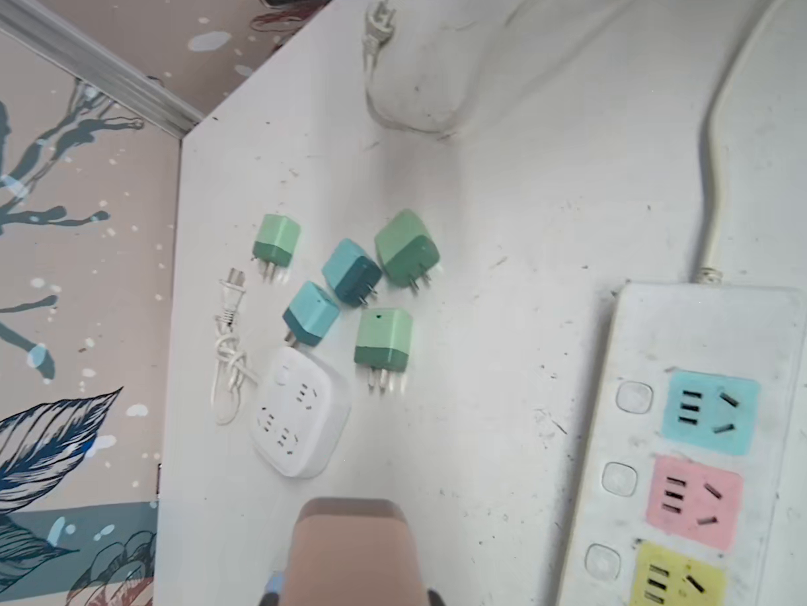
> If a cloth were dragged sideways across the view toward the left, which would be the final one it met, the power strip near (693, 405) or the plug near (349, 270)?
the plug
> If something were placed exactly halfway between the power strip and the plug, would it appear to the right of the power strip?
no
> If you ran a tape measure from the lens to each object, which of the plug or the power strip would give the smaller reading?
the power strip
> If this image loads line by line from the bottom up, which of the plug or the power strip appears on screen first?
the power strip
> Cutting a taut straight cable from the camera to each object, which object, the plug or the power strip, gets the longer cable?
the plug
